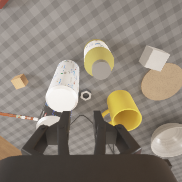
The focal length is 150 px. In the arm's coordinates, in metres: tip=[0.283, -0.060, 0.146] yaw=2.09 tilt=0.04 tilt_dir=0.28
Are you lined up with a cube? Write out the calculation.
Cube: at (153, 58)
Going straight down, the gripper lands at: (82, 54)
Error right in the picture ≈ 0.147 m
Error up in the picture ≈ 0.003 m
Picture right, in the arm's axes = (cos(yaw), sin(yaw)) = (cos(2.09), sin(2.09)) = (-0.496, 0.868)
Picture up, in the arm's axes = (-sin(yaw), cos(yaw)) = (-0.868, -0.496)
Move = error right × picture right + error up × picture up = 0.147 × (-0.496, 0.868) + 0.003 × (-0.868, -0.496) = (-0.076, 0.126) m
Goal = tip + move = (0.283, -0.060) + (-0.076, 0.126) = (0.207, 0.066) m
Distance to move = √((-0.076)² + 0.126²) = 0.147 m
Lined up (within 0.02 m)? 0.147 ≥ 0.02, so no
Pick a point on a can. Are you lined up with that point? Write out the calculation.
Can: at (64, 87)
Going straight down, the gripper lands at: (82, 54)
Error right in the picture ≈ -0.026 m
Error up in the picture ≈ -0.014 m
Picture right, in the arm's axes = (cos(yaw), sin(yaw)) = (cos(2.09), sin(2.09)) = (-0.496, 0.868)
Picture up, in the arm's axes = (-sin(yaw), cos(yaw)) = (-0.868, -0.496)
Move = error right × picture right + error up × picture up = -0.026 × (-0.496, 0.868) + (-0.014) × (-0.868, -0.496) = (0.025, -0.016) m
Goal = tip + move = (0.283, -0.060) + (0.025, -0.016) = (0.308, -0.076) m
Distance to move = √(0.025² + (-0.016)²) = 0.030 m
Lined up (within 0.02 m)? 0.030 ≥ 0.02, so no
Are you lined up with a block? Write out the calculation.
Block: at (20, 81)
Going straight down, the gripper lands at: (82, 54)
Error right in the picture ≈ -0.143 m
Error up in the picture ≈ -0.057 m
Picture right, in the arm's axes = (cos(yaw), sin(yaw)) = (cos(2.09), sin(2.09)) = (-0.496, 0.868)
Picture up, in the arm's axes = (-sin(yaw), cos(yaw)) = (-0.868, -0.496)
Move = error right × picture right + error up × picture up = -0.143 × (-0.496, 0.868) + (-0.057) × (-0.868, -0.496) = (0.120, -0.096) m
Goal = tip + move = (0.283, -0.060) + (0.120, -0.096) = (0.403, -0.156) m
Distance to move = √(0.120² + (-0.096)²) = 0.154 m
Lined up (within 0.02 m)? 0.154 ≥ 0.02, so no
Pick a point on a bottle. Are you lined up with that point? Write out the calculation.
Bottle: at (98, 59)
Going straight down, the gripper lands at: (82, 54)
Error right in the picture ≈ 0.027 m
Error up in the picture ≈ 0.021 m, after correcting for the viewing angle (in raw pixels, the point is below the landing spot)
Picture right, in the arm's axes = (cos(yaw), sin(yaw)) = (cos(2.09), sin(2.09)) = (-0.496, 0.868)
Picture up, in the arm's axes = (-sin(yaw), cos(yaw)) = (-0.868, -0.496)
Move = error right × picture right + error up × picture up = 0.027 × (-0.496, 0.868) + 0.021 × (-0.868, -0.496) = (-0.032, 0.013) m
Goal = tip + move = (0.283, -0.060) + (-0.032, 0.013) = (0.251, -0.047) m
Distance to move = √((-0.032)² + 0.013²) = 0.035 m
Lined up (within 0.02 m)? 0.035 ≥ 0.02, so no
